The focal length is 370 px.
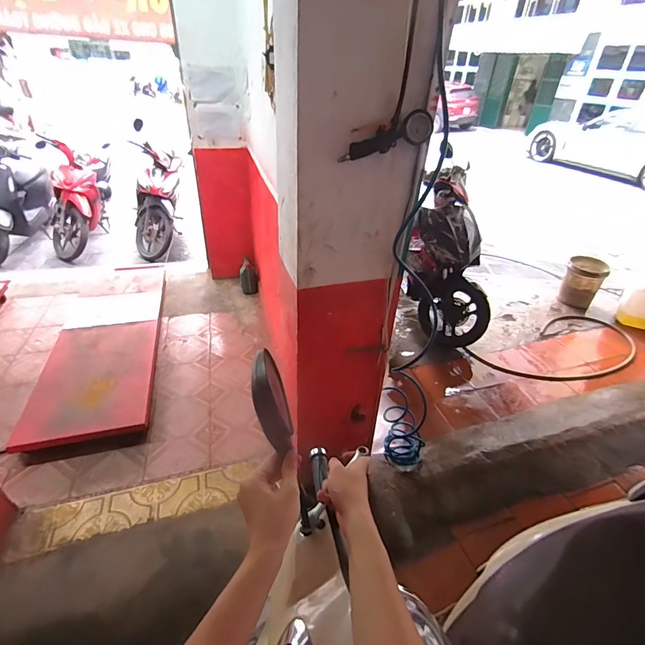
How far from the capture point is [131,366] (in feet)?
6.95

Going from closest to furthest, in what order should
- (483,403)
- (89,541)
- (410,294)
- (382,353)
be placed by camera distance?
(382,353)
(89,541)
(483,403)
(410,294)

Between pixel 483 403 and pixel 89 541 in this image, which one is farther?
pixel 483 403

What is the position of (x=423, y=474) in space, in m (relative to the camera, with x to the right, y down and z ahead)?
(0.480, 0.718, 1.766)

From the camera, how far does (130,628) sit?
1.25 m

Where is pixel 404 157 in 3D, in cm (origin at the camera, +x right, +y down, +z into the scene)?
(21.0, -42.0, 94.8)

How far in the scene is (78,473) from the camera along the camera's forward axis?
5.662 ft

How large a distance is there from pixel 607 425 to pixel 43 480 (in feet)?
9.24

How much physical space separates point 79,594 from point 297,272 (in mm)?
1364

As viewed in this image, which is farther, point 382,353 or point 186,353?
point 186,353

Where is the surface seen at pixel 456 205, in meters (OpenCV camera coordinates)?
(0.840, -0.729, 2.331)

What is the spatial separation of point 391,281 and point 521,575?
0.80m

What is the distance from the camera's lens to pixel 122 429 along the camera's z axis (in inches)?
73.31

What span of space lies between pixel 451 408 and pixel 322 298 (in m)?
1.48

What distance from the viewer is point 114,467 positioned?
174.4 centimetres

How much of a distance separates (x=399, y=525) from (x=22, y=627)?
4.500 ft

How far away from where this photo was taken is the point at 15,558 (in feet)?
4.54

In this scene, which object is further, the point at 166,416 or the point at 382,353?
the point at 166,416

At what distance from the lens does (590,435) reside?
192.9 centimetres

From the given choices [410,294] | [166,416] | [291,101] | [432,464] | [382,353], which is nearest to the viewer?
[291,101]

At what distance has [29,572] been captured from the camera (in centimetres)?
135.8

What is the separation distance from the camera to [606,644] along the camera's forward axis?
0.80m

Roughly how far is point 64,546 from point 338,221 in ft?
5.25
